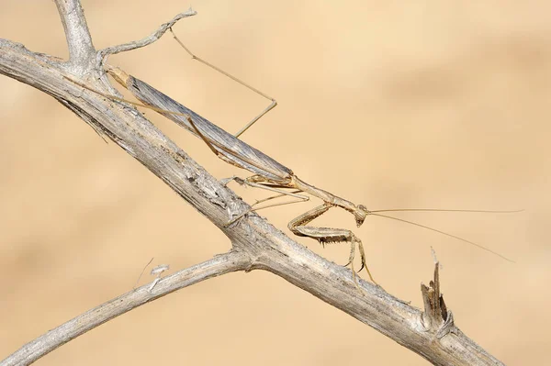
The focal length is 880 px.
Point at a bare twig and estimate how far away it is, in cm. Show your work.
Pixel: (144, 40)
Opposite edges: (99, 60), (196, 12)
Size in pixels = √((196 − 99)² + (60 − 12)²) = 108 px
Actual size ≈ 2.2 cm
Distance = focal length × actual size / size in pixels = 880 × 2.2 / 108 = 17.9 cm
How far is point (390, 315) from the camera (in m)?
0.173
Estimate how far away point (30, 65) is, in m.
0.167
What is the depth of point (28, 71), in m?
0.167
